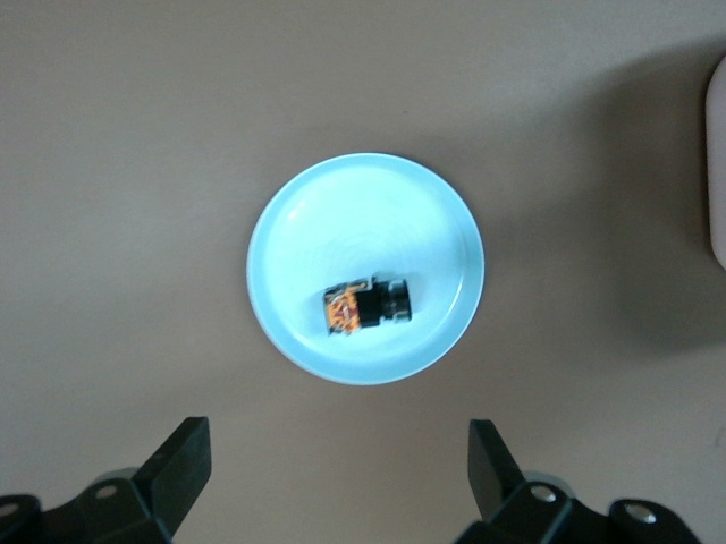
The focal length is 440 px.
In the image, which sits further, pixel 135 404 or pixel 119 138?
pixel 135 404

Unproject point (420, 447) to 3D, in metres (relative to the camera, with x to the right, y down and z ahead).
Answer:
(0.049, 0.157, 0.404)

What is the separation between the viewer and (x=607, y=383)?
1.304 feet

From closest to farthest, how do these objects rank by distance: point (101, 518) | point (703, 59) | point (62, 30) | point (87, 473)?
point (101, 518) < point (62, 30) < point (703, 59) < point (87, 473)

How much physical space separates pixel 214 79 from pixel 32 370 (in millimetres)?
289

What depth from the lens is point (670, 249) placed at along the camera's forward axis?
37.2 cm

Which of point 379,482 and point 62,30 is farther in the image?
point 379,482

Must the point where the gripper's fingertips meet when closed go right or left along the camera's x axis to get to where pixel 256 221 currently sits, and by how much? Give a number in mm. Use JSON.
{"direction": "left", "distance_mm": 78}

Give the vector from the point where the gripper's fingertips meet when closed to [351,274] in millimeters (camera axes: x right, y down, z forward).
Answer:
(-3, -64, 199)

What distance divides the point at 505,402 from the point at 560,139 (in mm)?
231

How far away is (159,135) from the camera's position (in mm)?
336

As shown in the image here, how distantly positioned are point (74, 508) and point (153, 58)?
324 mm

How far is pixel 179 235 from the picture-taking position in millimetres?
353

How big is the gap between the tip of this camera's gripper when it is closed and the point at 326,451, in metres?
0.258

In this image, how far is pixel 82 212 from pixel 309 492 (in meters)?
0.312

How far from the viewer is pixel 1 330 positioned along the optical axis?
0.364 metres

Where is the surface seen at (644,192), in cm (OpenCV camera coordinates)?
(23.0, -7.0, 36.1)

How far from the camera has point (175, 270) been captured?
1.178 feet

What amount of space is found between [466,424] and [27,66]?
45.5 cm

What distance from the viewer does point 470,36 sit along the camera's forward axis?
1.084ft

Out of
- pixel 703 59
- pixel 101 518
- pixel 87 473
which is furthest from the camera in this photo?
pixel 87 473

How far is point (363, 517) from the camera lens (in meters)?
0.418

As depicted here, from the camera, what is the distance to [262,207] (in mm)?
352

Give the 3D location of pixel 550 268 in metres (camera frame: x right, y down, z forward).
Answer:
(0.156, -0.008, 0.372)

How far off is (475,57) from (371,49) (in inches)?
3.15

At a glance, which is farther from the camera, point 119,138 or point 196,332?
point 196,332

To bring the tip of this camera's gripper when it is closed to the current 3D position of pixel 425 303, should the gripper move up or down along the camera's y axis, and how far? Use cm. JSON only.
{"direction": "up", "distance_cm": 4.0}
